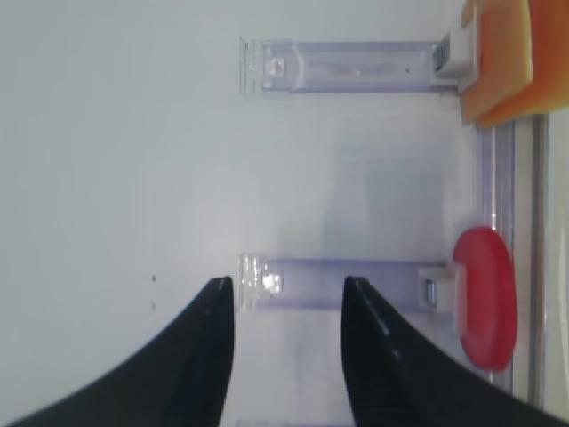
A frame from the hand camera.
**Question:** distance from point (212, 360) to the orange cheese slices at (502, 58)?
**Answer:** around 8.9 inches

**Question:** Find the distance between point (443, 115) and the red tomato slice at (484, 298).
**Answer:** around 5.2 inches

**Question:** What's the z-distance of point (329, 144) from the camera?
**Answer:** around 12.4 inches

